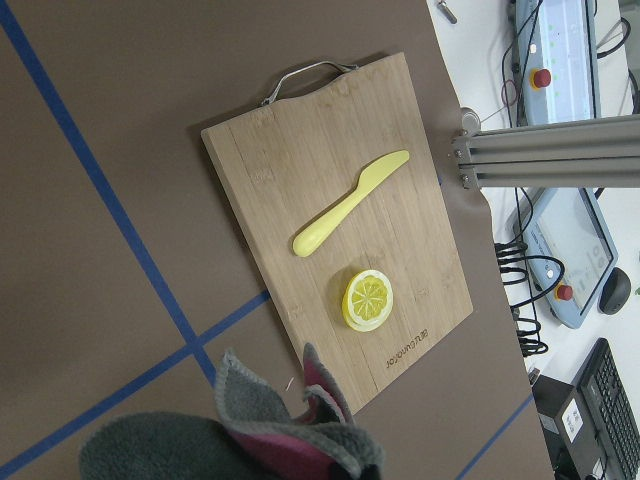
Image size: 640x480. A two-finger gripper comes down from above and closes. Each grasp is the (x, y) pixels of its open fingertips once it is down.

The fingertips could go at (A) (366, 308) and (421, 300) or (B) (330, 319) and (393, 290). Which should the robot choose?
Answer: B

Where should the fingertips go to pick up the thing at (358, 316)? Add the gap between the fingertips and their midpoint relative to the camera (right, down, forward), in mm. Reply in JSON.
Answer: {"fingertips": [[348, 337], [372, 259]], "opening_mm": 84, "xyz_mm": [41, 57, 476]}

